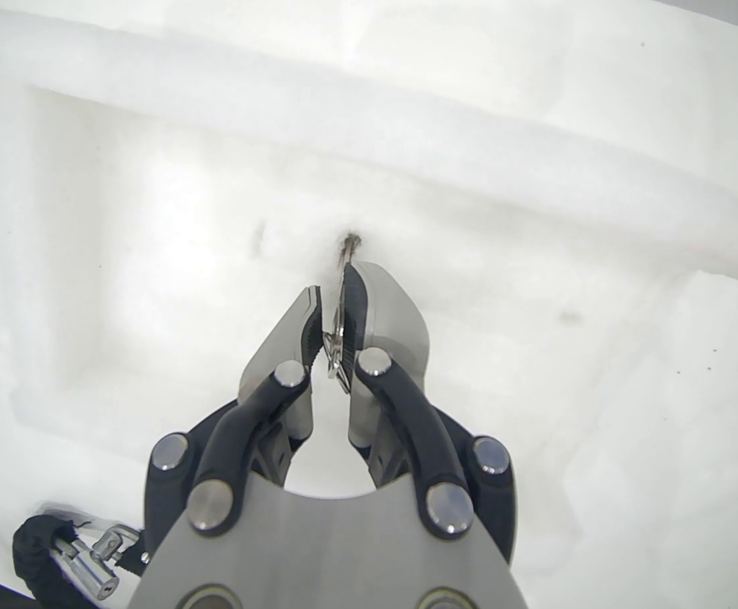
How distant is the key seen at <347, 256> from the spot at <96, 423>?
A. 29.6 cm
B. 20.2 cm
B
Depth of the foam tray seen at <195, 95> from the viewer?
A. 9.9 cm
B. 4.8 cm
A
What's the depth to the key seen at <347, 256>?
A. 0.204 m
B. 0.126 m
B
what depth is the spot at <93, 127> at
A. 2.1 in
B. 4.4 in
B
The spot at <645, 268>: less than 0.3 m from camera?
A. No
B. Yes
B
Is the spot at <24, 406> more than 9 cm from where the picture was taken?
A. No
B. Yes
B
